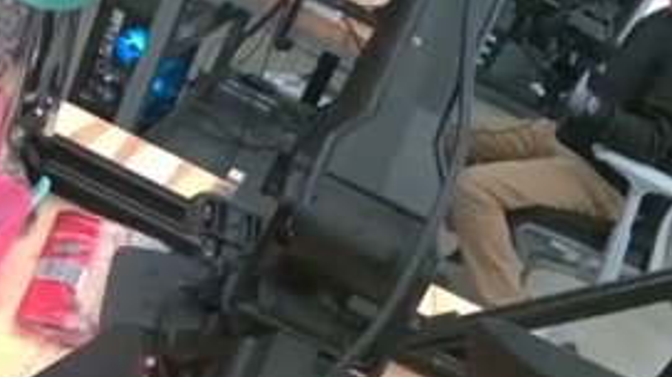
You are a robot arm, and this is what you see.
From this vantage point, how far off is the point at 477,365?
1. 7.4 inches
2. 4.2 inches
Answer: 2
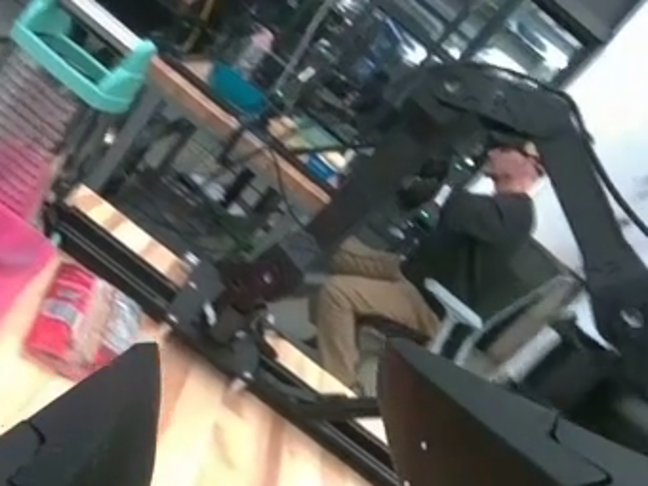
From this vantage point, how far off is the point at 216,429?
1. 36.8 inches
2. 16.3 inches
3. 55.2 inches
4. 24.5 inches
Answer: 4
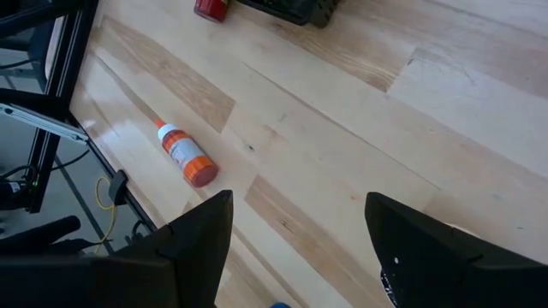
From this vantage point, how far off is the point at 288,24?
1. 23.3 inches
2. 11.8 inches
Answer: 2
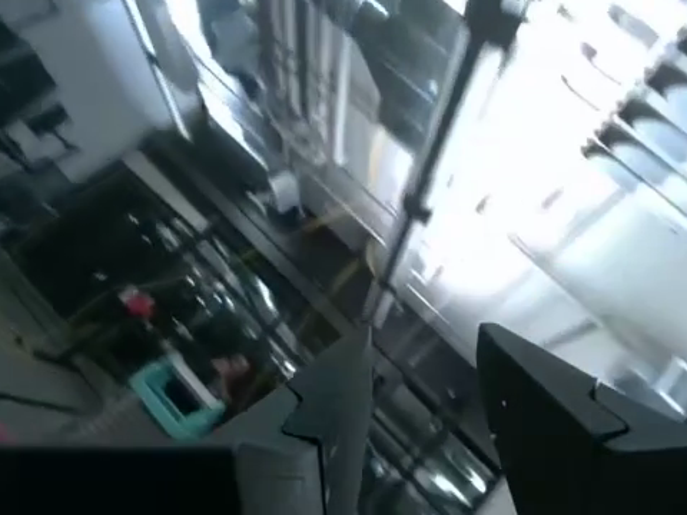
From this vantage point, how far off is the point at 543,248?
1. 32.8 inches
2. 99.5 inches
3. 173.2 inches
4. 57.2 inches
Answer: 2
